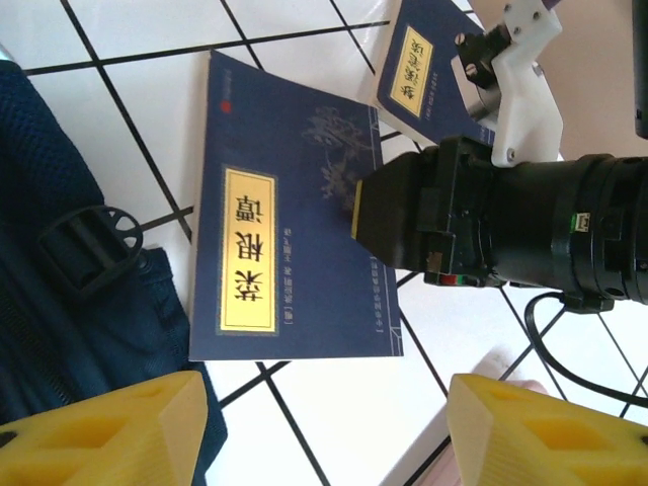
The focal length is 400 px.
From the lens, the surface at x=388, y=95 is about 32 cm away.
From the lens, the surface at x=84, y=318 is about 18 cm away.
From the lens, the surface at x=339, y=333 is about 23 cm away.
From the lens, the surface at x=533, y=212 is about 16 cm away.
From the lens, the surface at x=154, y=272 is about 20 cm away.
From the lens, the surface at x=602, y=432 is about 7 cm away.
